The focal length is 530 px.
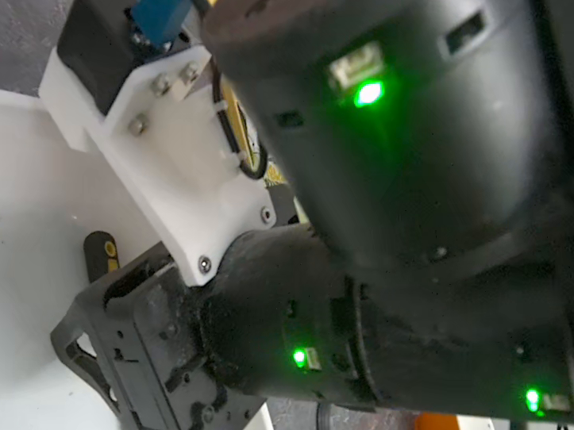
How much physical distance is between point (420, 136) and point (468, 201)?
0.02m

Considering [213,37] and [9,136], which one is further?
[9,136]

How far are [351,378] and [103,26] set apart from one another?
0.12 m

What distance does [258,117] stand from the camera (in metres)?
0.10

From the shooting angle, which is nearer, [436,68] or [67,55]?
[436,68]

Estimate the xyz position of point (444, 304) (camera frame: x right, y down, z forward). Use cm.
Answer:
(3.5, 2.0, 12.9)

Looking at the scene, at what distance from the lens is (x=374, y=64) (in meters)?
0.09

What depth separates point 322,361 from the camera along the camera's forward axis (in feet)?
0.49

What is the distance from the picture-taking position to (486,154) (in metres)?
0.10

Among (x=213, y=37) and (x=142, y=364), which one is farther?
(x=142, y=364)

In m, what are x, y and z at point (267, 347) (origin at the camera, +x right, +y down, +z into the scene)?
(-0.007, 0.038, 0.158)

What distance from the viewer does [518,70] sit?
0.10 meters

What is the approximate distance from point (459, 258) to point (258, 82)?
1.93 inches

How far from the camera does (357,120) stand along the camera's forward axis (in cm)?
9.3

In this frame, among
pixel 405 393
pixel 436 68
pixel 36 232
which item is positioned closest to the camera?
pixel 436 68

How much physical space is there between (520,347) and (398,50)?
0.07 meters

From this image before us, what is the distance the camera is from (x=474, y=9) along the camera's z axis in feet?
0.29

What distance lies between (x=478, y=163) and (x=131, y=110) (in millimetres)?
98

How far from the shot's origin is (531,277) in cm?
11.9

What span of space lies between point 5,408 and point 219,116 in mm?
148

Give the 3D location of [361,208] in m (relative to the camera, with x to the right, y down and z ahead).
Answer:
(0.013, 0.000, 0.104)

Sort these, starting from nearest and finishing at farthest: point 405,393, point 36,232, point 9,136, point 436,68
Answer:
point 436,68 → point 405,393 → point 9,136 → point 36,232

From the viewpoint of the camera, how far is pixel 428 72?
0.294 feet
